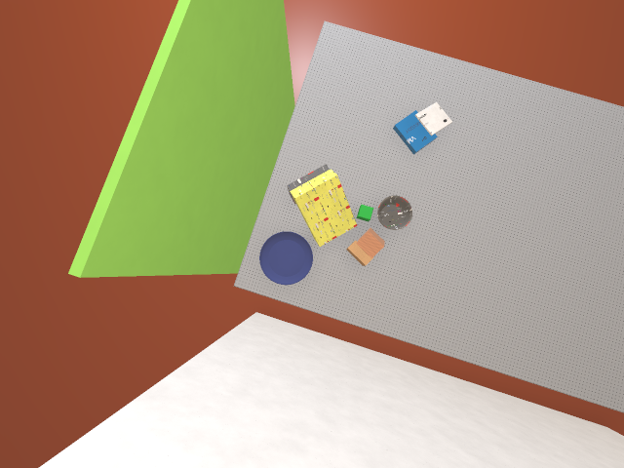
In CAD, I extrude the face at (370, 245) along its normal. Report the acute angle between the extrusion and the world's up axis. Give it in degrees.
Roughly 19 degrees.
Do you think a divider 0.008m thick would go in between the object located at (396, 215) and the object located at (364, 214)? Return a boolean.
True
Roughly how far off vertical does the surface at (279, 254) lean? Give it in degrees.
Roughly 90 degrees.
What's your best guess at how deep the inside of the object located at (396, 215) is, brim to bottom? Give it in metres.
Roughly 0.041m.
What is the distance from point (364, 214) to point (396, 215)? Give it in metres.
Roughly 0.104m.
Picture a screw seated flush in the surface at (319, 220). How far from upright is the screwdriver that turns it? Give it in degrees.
Roughly 41 degrees.
